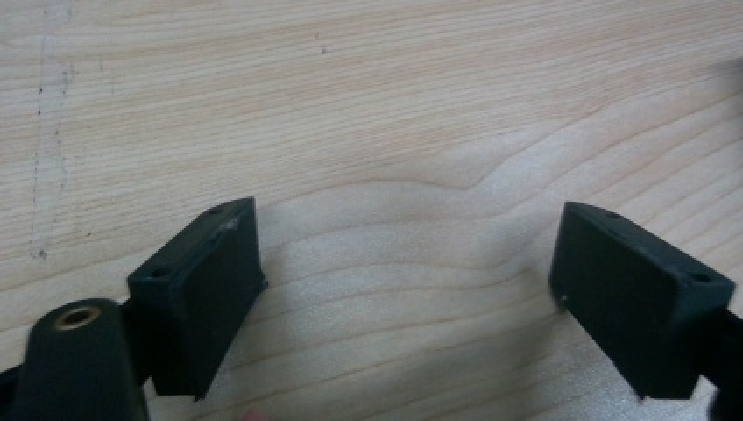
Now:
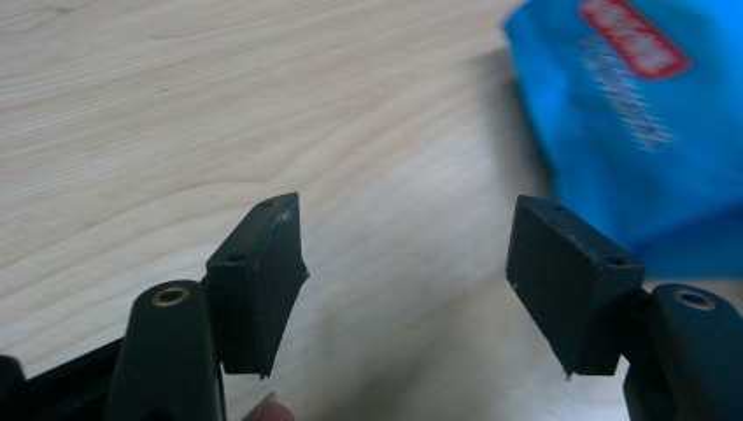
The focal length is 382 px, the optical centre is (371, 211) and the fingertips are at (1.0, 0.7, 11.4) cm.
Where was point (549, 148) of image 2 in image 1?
out of view
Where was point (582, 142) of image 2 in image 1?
out of view
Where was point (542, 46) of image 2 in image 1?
out of view
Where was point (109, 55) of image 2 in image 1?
[261, 0]
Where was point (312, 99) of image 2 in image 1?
[515, 89]
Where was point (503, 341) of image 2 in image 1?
out of view
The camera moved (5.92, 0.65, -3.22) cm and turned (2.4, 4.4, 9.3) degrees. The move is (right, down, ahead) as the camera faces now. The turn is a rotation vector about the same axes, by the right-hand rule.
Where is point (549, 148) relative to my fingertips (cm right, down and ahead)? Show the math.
Same point in image 1: out of view, so can't triangulate
Depth ≈ 13.6 cm
Right of the camera = (x − centre x) × depth ÷ focal length = (549 − 371) × 13.6 ÷ 382 = 6.3 cm
Down from the camera = (y − centre y) × depth ÷ focal length = (148 − 211) × 13.6 ÷ 382 = -2.2 cm
Offset = (right, down, depth) − fingertips = (6.3, -2.2, 13.6) − (1.0, 0.7, 11.4) = (5.3, -2.9, 2.2) cm
Would the fingertips close on that exact spot? no
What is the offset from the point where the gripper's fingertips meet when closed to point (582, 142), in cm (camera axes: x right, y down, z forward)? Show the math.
Same point in image 1: out of view, so can't triangulate
Depth ≈ 12.9 cm
Right of the camera = (x − centre x) × depth ÷ focal length = (582 − 371) × 12.9 ÷ 382 = 7.1 cm
Down from the camera = (y − centre y) × depth ÷ focal length = (142 − 211) × 12.9 ÷ 382 = -2.3 cm
Offset = (right, down, depth) − fingertips = (7.1, -2.3, 12.9) − (1.0, 0.7, 11.4) = (6.1, -3.0, 1.5) cm
Would the fingertips close on that exact spot? no
